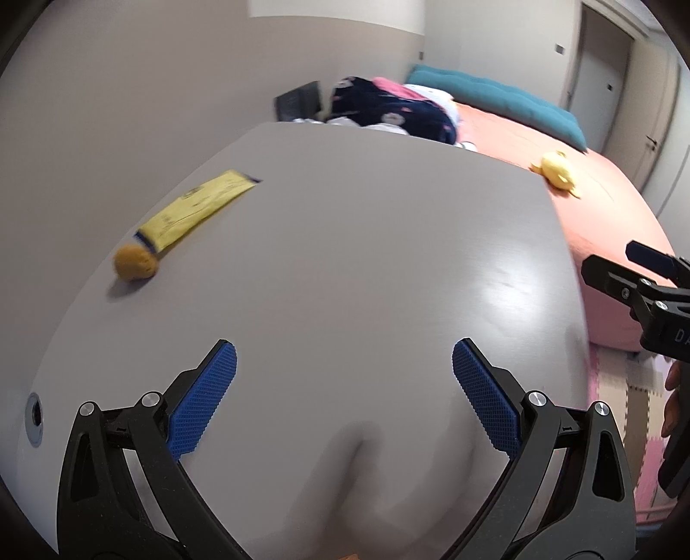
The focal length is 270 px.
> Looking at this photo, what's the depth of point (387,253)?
approx. 21.6cm
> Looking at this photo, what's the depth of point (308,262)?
approx. 21.1cm
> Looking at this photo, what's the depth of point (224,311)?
approx. 18.3cm
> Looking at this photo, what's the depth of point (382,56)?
approx. 88.3cm
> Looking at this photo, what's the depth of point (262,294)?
approx. 19.2cm
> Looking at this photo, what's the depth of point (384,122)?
approx. 50.9cm
